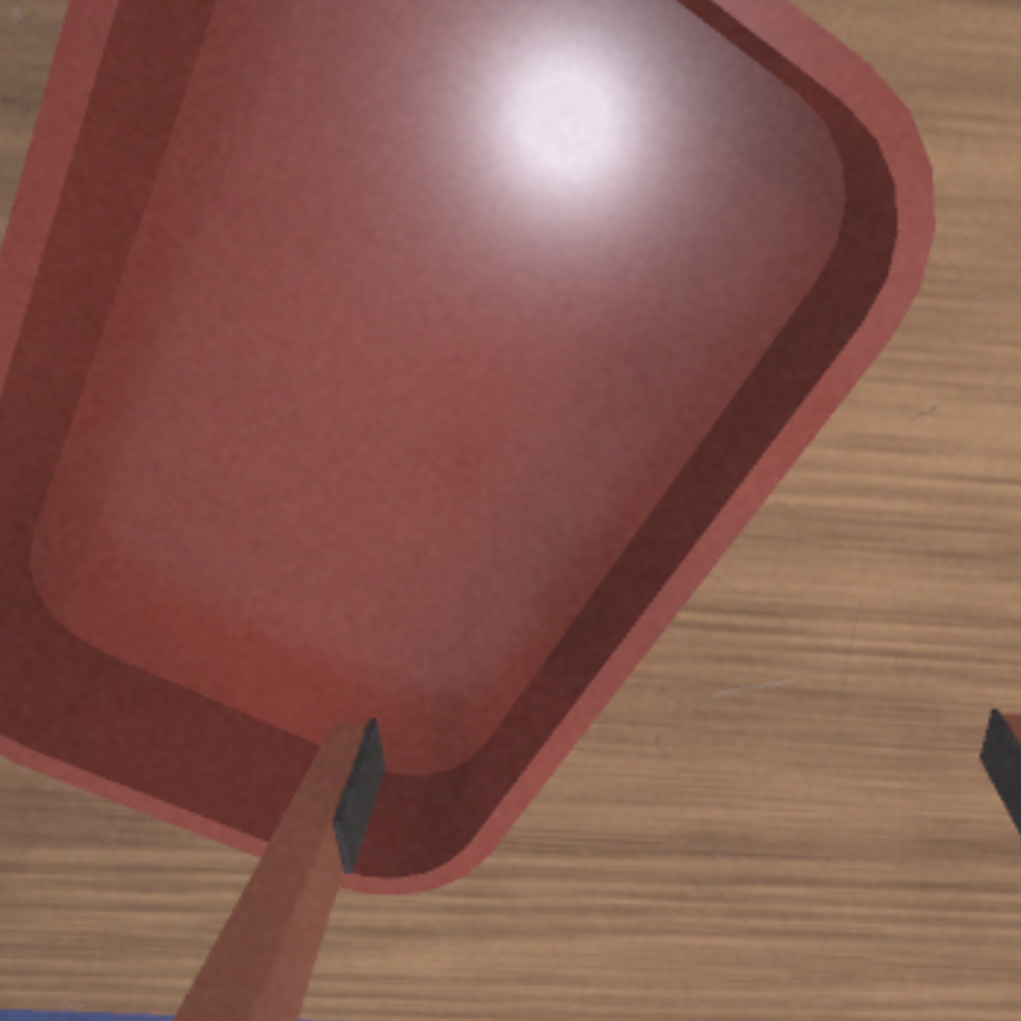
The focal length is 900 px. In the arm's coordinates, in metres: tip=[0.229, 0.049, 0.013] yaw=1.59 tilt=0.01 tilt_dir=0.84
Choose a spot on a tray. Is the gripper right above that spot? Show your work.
Tray: at (392, 339)
Spot straight below the gripper: (662, 567)
Gap right in the picture ≈ -0.047 m
Gap up in the picture ≈ 0.047 m
Picture right, in the arm's axes = (cos(yaw), sin(yaw)) = (cos(1.59), sin(1.59)) = (-0.019, 1.000)
Picture up, in the arm's axes = (-sin(yaw), cos(yaw)) = (-1.000, -0.019)
Move = gap right × picture right + gap up × picture up = -0.047 × (-0.019, 1.000) + 0.047 × (-1.000, -0.019) = (-0.046, -0.048) m
New position = tip + move = (0.229, 0.049) + (-0.046, -0.048) = (0.183, 0.001) m
Distance to move = √((-0.046)² + (-0.048)²) = 0.066 m
Lined up (within 0.02 m)? 0.066 ≥ 0.02, so no
